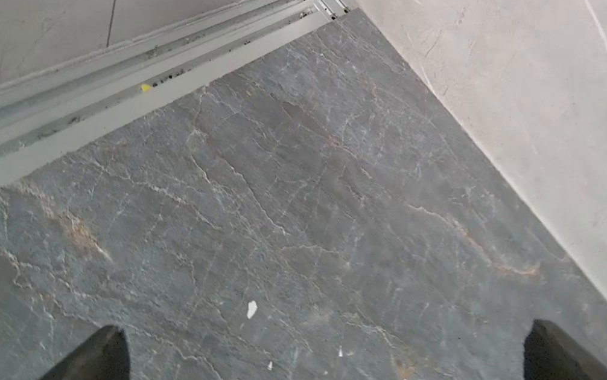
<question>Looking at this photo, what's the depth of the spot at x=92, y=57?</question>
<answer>about 13.8 inches</answer>
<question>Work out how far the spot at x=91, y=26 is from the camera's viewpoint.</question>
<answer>about 12.8 inches</answer>
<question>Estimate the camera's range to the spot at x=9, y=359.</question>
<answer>about 8.9 inches</answer>
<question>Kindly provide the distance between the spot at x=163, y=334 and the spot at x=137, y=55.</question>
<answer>about 9.1 inches</answer>
